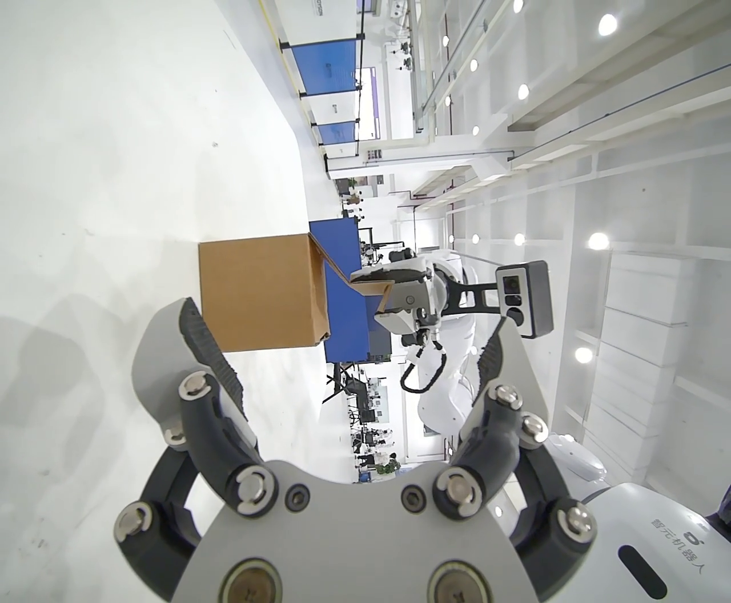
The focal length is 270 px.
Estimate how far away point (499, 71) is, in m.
4.790
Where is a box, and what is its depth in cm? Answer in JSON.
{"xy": [262, 289], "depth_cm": 19.3}
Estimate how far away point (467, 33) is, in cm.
456.2
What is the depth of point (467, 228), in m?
7.257
